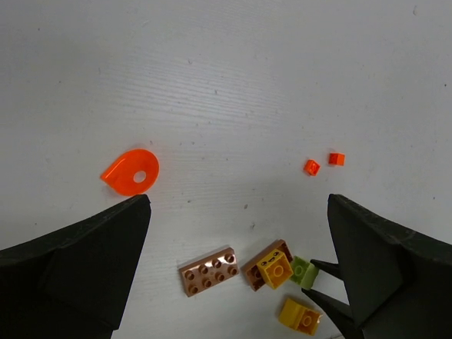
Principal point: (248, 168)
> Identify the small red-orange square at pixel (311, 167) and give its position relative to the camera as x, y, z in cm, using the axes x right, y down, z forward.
[8.3, 0.0, 39.5]
